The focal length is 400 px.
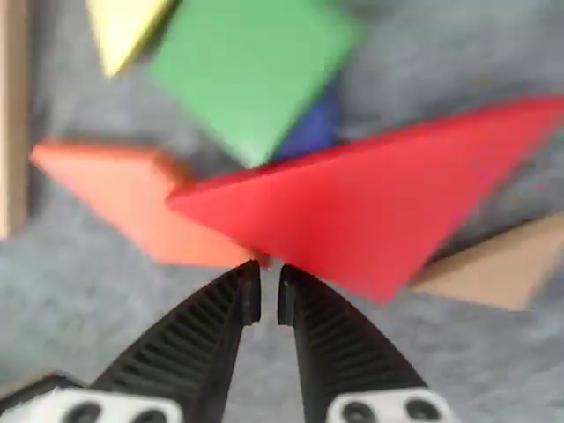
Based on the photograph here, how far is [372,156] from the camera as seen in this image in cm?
9.4

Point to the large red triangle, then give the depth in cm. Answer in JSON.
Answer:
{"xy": [380, 207], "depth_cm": 10.2}

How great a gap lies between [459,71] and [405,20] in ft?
0.059

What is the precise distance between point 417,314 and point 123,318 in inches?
4.37

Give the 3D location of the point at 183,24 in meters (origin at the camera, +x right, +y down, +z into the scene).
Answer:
(-0.024, -0.042, 0.090)

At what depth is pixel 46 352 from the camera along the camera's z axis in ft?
0.573

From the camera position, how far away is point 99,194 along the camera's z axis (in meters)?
0.115

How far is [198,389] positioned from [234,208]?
4.6 cm

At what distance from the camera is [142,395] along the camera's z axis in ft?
0.253

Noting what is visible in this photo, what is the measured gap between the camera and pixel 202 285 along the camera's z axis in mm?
143

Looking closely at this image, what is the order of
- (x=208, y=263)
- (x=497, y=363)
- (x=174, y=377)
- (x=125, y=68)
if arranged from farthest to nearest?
(x=497, y=363) > (x=208, y=263) > (x=125, y=68) > (x=174, y=377)

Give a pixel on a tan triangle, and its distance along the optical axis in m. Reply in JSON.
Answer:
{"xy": [494, 268], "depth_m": 0.117}

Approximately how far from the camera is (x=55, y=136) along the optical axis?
0.386 ft

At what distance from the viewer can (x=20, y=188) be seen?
0.124m

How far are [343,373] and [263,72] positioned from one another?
7.0 centimetres

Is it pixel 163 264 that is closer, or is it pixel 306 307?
pixel 306 307

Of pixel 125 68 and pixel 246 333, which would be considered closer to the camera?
pixel 125 68

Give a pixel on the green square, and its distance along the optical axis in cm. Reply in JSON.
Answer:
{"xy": [252, 74], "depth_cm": 9.4}

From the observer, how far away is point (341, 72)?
0.324 ft

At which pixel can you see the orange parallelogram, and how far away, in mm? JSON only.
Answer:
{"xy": [132, 202], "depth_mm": 115}

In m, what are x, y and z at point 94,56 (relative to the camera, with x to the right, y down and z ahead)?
(-0.051, -0.040, 0.104)
